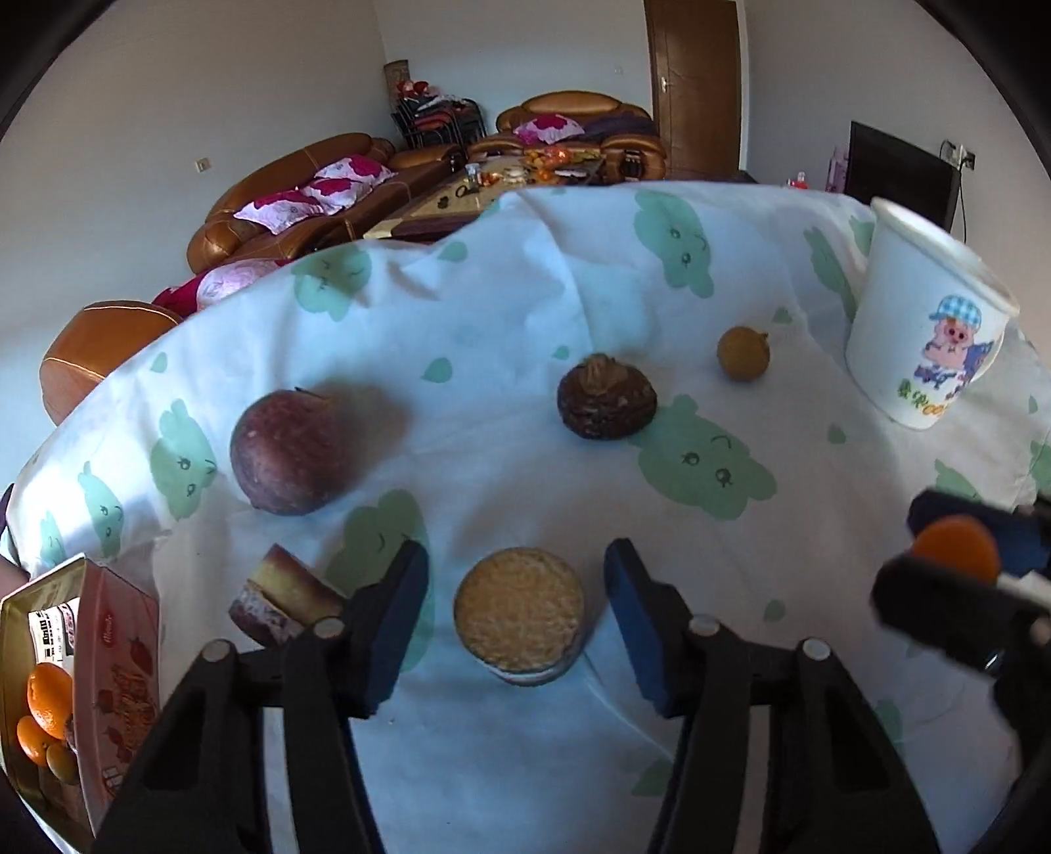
> Estimate the distance that separates the purple fruit at 293,454 and the halved fruit at 519,608. A rough figure will do. Answer in a sentence.
I get 9 centimeters.
> Estimate the distance that separates the small tan fruit at 743,352 and the dark brown fruit at 606,401. A rough figure will do. Answer in a sentence.
I get 8 centimeters.
> depth from camera for the small tan fruit at 743,352
A rough figure will do. Answer in a sentence.
The depth is 16 centimeters.
> Let's figure out how wide the dark brown fruit at 606,401 is. A rough figure will do. Tell me briefly.
4 centimeters or so.
> Give me the depth of the dark brown fruit at 606,401. A rough figure will do. Answer in a sentence.
It's 14 centimeters away.
